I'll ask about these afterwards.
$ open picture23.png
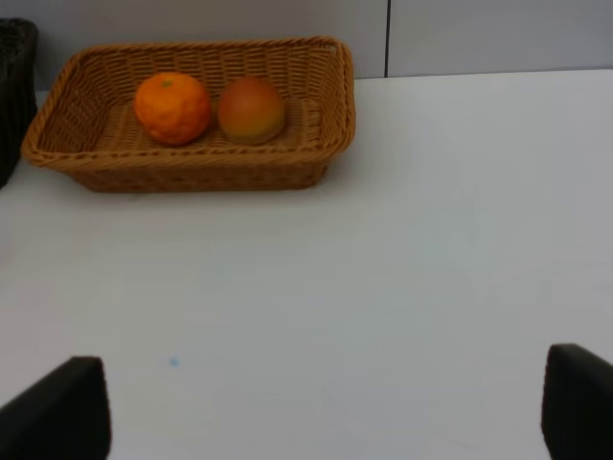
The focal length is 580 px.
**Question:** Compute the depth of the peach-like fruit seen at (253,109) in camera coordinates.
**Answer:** 56.4 centimetres

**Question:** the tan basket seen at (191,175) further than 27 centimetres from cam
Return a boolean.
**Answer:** True

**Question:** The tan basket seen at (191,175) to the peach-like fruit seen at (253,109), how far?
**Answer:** 9.2 centimetres

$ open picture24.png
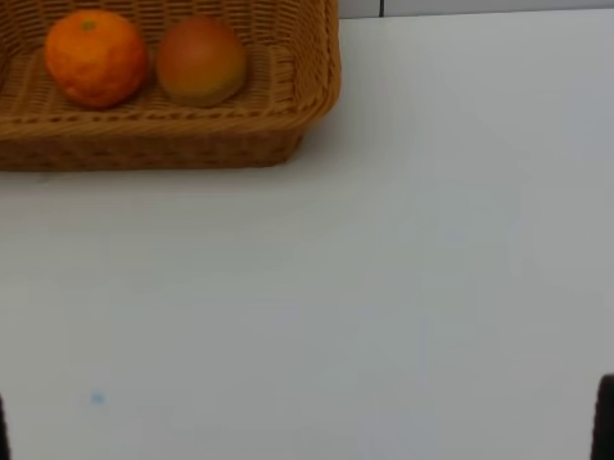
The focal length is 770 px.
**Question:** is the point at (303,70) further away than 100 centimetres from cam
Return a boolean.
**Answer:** False

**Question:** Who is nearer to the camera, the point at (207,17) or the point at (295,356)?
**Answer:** The point at (295,356)

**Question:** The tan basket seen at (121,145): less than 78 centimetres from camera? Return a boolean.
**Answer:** True

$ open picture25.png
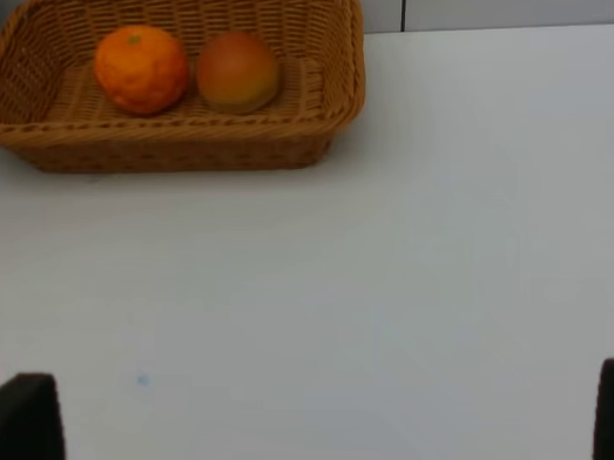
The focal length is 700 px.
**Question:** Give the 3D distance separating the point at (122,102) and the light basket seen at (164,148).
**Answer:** 7.8 centimetres

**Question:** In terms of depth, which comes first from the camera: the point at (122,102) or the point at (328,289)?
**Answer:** The point at (328,289)

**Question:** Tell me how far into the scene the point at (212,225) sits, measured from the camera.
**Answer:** 52.6 centimetres

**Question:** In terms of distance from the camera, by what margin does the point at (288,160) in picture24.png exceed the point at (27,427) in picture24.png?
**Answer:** 13.9 centimetres

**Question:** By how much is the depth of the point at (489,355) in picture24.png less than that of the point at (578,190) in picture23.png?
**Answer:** 8.9 centimetres

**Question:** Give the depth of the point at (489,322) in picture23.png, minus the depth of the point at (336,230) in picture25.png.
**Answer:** -7.1 centimetres

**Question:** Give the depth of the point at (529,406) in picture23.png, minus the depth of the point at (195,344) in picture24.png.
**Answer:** -6.1 centimetres

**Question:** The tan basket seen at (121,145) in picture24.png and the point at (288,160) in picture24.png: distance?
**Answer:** 12.0 centimetres

